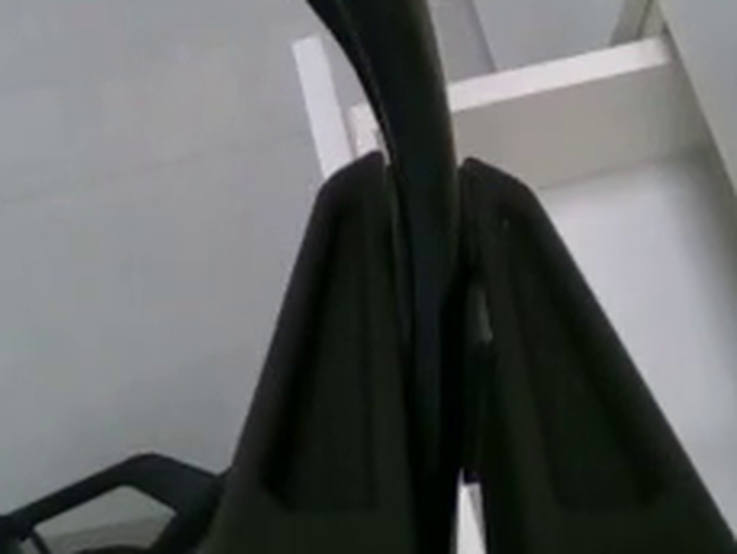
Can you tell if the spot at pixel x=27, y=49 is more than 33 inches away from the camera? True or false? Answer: true
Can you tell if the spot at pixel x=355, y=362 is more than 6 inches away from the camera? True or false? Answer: false
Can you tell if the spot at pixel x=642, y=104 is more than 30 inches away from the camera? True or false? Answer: false
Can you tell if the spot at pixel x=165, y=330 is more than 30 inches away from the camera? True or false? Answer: true
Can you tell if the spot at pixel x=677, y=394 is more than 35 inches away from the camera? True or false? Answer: false
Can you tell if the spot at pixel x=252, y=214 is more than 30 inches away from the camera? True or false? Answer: true
